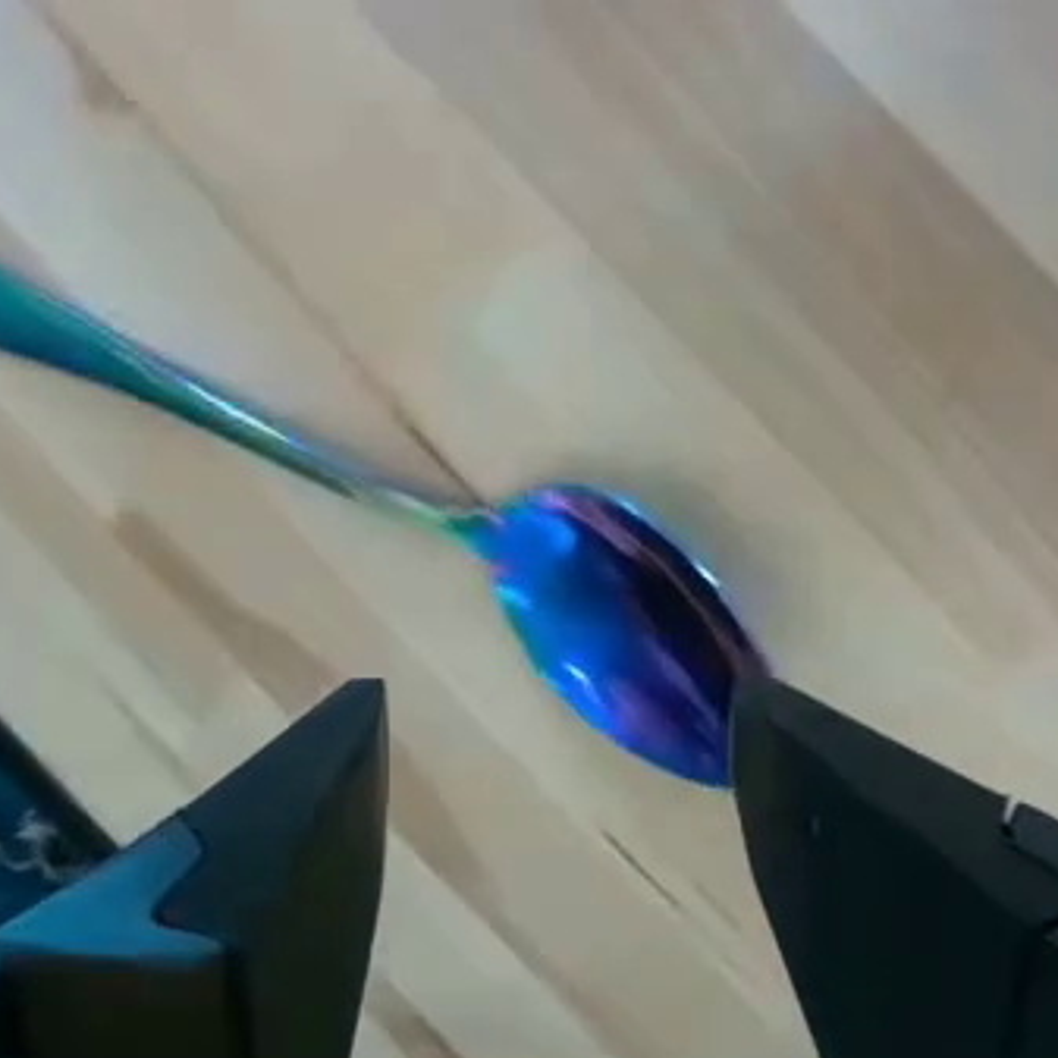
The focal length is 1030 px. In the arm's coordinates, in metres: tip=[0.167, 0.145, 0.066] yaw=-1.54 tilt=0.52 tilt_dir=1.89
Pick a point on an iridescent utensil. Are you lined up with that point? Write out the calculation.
Iridescent utensil: pixel (632, 638)
Where the gripper would land: (765, 482)
Gap right in the image ≈ -0.014 m
Gap up in the image ≈ -0.023 m
Image right, in the arm's axes = (cos(yaw), sin(yaw)) = (cos(-1.54), sin(-1.54)) = (0.031, -1.000)
Image up, in the arm's axes = (-sin(yaw), cos(yaw)) = (1.000, 0.031)
Move = gap right × image right + gap up × image up = -0.014 × (0.031, -1.000) + (-0.023) × (1.000, 0.031) = (-0.023, 0.013) m
Target = tip + move = (0.167, 0.145) + (-0.023, 0.013) = (0.144, 0.158) m
Distance to move = √((-0.023)² + 0.013²) = 0.026 m
Lined up (within 0.02 m)? 0.026 ≥ 0.02, so no
